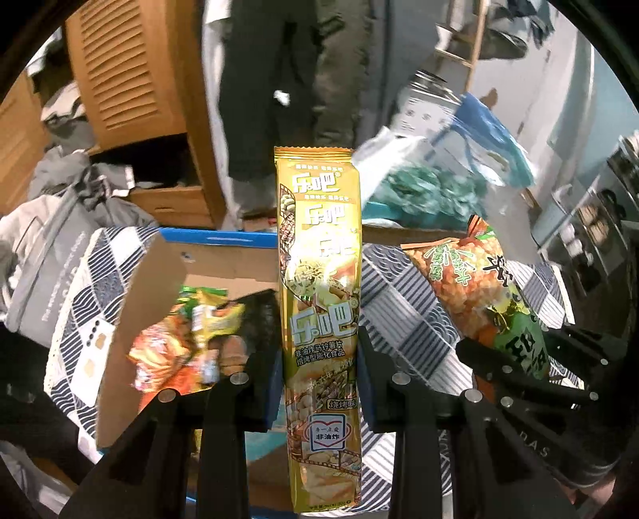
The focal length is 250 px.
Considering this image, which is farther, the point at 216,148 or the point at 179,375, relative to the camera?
the point at 216,148

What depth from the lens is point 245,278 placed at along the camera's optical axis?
364 mm

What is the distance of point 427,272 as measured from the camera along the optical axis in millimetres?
158

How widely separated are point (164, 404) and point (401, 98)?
2.441 feet

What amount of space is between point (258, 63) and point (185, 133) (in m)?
0.306

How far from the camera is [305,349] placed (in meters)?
0.099

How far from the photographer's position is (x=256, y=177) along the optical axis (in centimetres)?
52.1

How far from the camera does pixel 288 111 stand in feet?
1.457

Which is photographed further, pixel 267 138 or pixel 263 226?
pixel 263 226

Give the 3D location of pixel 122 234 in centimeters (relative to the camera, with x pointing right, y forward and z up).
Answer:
(-41.5, 39.2, 7.1)

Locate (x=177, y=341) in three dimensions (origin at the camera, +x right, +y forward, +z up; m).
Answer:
(-0.136, 0.202, -0.071)

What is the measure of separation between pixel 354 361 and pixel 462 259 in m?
0.103

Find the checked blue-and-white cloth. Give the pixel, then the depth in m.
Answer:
(403, 315), 0.348 m

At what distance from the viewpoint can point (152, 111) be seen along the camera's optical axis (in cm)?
43.6

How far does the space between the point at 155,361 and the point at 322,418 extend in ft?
0.586

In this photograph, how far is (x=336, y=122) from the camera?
16.32 inches

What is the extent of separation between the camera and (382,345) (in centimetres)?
31.7

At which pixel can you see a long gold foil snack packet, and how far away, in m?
[320, 288], 0.104 m
